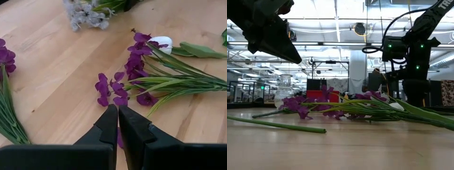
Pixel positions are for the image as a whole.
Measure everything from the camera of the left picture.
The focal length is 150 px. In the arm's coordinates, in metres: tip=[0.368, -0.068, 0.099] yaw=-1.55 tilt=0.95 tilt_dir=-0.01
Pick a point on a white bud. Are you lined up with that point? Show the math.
White bud: pixel (163, 42)
Where the gripper would land if it went straight down: (106, 147)
Gap right in the image ≈ 0.097 m
Gap up in the image ≈ 0.166 m
Image right, in the arm's axes = (cos(yaw), sin(yaw)) = (cos(-1.55), sin(-1.55)) = (0.021, -1.000)
Image up, in the arm's axes = (-sin(yaw), cos(yaw)) = (1.000, 0.021)
Move = gap right · image right + gap up · image up = 0.097 · (0.021, -1.000) + 0.166 · (1.000, 0.021) = (0.168, -0.094) m
New position = tip + move = (0.368, -0.068) + (0.168, -0.094) = (0.536, -0.162) m
Distance to move = √(0.168² + (-0.094)²) = 0.193 m
Lined up (within 0.02 m)? 0.193 ≥ 0.02, so no
